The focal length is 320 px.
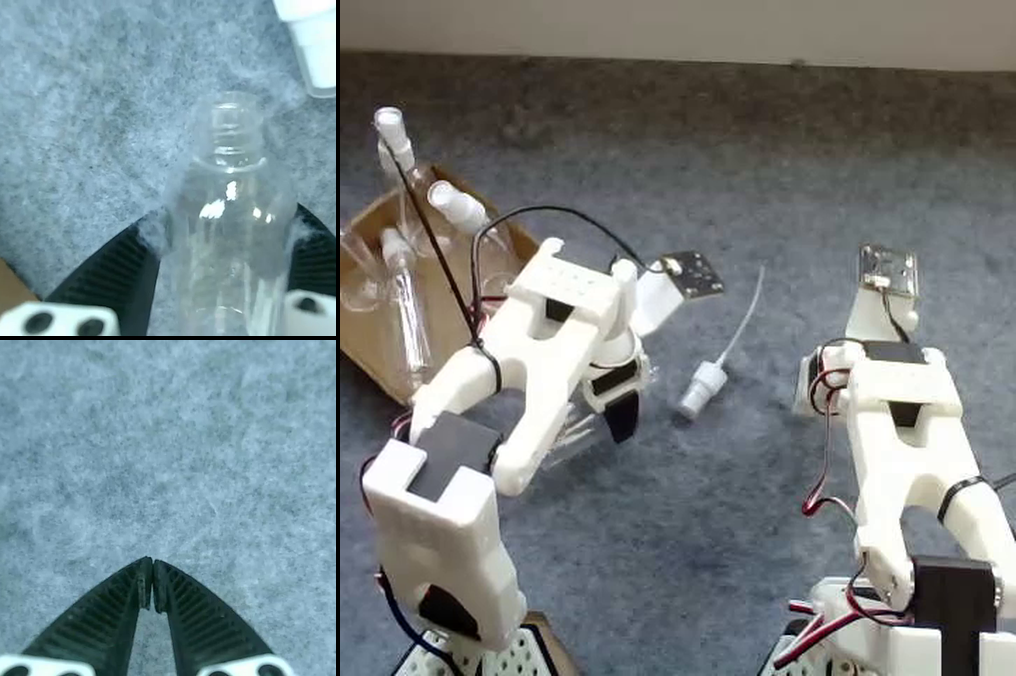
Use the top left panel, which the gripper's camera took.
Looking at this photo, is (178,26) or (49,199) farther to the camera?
(49,199)

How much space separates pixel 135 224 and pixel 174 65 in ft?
0.19

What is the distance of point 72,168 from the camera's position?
120 millimetres

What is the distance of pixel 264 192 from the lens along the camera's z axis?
11.1 cm

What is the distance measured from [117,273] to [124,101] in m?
0.06

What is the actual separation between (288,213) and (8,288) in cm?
11.8

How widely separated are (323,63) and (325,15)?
0.044 ft

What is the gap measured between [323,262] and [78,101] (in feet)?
0.30

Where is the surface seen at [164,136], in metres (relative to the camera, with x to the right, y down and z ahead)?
(-0.001, -0.011, 0.112)

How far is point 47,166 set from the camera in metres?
0.12

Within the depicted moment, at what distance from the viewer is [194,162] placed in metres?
0.11

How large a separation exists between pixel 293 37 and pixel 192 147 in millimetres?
46

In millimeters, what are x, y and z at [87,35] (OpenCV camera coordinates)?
(-24, -40, 97)

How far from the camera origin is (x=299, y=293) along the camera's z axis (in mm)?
78

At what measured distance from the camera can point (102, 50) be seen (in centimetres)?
9.9

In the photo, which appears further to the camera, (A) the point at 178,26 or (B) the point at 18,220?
(B) the point at 18,220

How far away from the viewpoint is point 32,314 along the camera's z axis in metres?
0.08

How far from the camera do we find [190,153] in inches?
4.37

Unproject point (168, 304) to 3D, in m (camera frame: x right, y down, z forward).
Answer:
(0.000, 0.067, 0.156)

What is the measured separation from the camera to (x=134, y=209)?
12.8 cm

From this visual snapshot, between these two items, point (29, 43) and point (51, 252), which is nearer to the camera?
point (29, 43)
